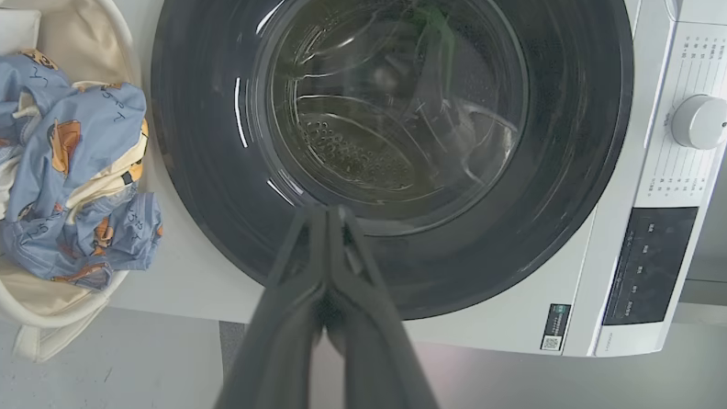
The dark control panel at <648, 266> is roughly 7.7 cm across.
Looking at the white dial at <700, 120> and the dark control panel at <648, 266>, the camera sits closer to the white dial.
